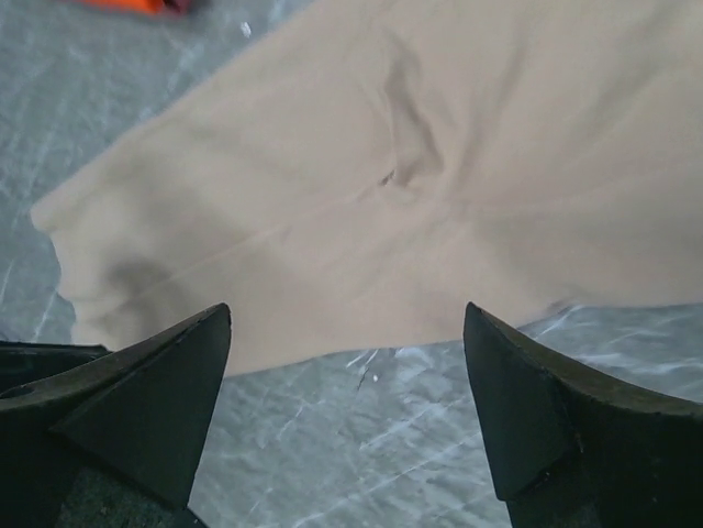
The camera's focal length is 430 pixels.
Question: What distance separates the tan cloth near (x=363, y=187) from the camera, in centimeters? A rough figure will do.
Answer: About 27 cm.

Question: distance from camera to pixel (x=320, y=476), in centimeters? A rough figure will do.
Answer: About 34 cm.

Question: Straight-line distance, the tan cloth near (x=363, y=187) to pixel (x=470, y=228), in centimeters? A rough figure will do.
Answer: About 7 cm.

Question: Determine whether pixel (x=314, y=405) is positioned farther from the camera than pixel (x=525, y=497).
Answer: Yep.

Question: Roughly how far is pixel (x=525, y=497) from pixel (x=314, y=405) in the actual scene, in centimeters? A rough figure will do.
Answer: About 25 cm.

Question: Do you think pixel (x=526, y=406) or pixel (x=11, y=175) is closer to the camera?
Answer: Pixel (x=526, y=406).

